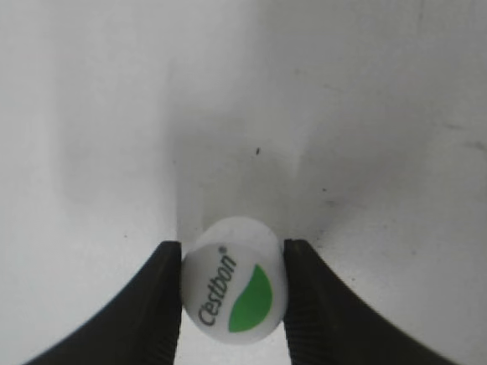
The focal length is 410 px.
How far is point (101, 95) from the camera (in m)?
0.119
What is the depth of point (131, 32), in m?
0.112
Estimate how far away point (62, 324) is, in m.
0.149
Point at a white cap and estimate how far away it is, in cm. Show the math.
Pixel: (234, 291)
Opposite edges: (234, 217), (234, 344)
Size in pixels = 344 - 217 = 127 px
Actual size ≈ 3.5 cm
Depth = focal length * actual size / size in pixels = 410 * 3.5 / 127 = 11.3 cm
